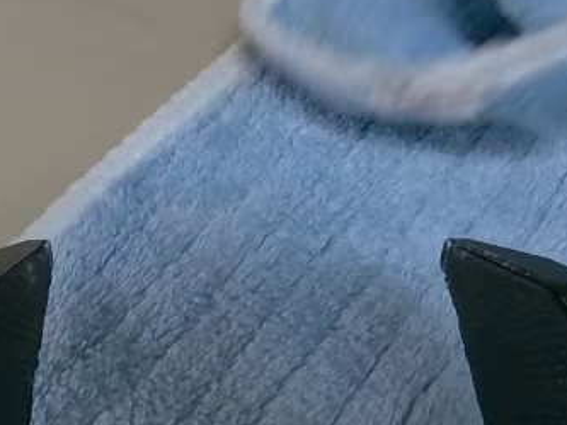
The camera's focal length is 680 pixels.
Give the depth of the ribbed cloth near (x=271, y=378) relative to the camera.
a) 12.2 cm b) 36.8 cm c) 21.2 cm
a)
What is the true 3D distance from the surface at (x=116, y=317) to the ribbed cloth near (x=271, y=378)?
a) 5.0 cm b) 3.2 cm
b)
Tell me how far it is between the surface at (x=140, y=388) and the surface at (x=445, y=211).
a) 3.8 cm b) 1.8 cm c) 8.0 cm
c)
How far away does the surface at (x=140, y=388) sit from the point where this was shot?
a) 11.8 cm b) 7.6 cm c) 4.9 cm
a)
